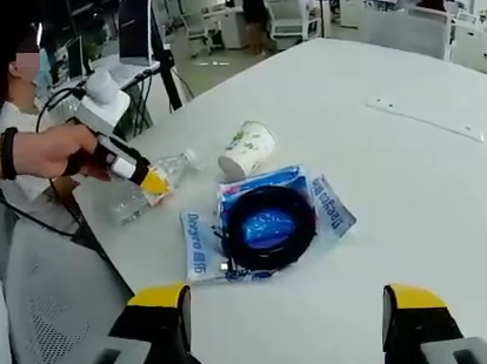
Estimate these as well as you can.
### How broad is the cup (millimeters)? A rough figure will do.
Approximately 56 mm.

### How much does the cup measure along its longest side (millimeters)? A rough figure will do.
It's about 93 mm long.

### How far away from the viewer does the bottle sit (millimeters)? A rough figure will do.
That's 332 mm.

### From the camera's point of view, is the packets or the cup farther away?
The cup is farther.

